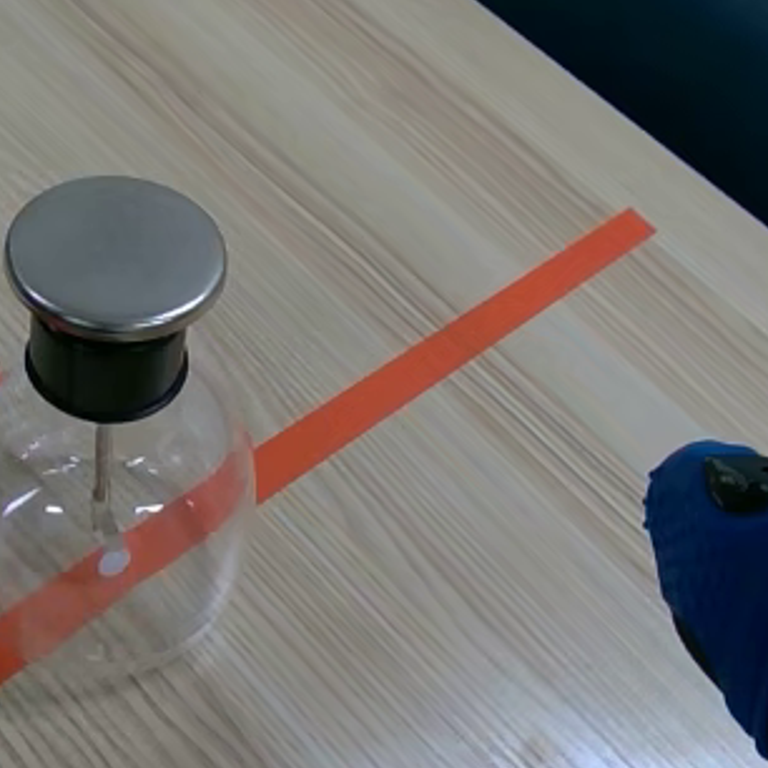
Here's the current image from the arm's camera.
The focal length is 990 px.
Is the metal cap at (114,257) skinnier than 0.03 meters? (yes/no)
=> No.
Which side of the image should the metal cap at (114,257) move toward to become horizontally centred?
=> Right.
